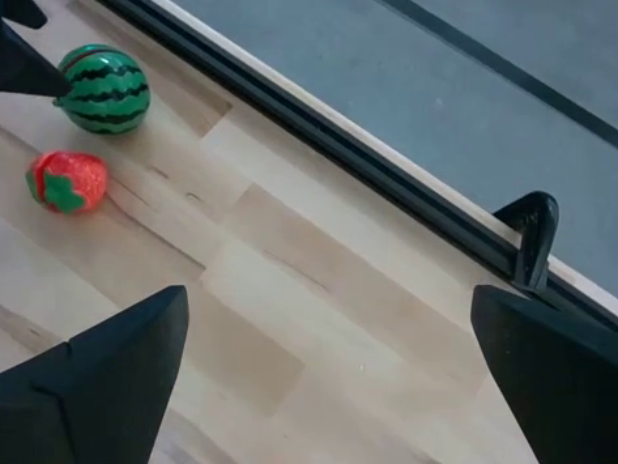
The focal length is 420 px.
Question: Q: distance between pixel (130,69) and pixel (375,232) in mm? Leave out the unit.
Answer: 214

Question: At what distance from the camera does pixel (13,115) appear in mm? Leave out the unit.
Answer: 323

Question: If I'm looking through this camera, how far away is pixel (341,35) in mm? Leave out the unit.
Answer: 1493

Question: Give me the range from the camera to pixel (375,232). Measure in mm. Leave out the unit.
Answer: 332

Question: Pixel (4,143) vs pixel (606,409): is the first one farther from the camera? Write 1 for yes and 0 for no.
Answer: 1

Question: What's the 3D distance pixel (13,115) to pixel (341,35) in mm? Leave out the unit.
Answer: 1358

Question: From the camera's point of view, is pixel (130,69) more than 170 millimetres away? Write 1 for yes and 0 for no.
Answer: 1

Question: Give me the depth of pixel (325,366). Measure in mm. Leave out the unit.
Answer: 296

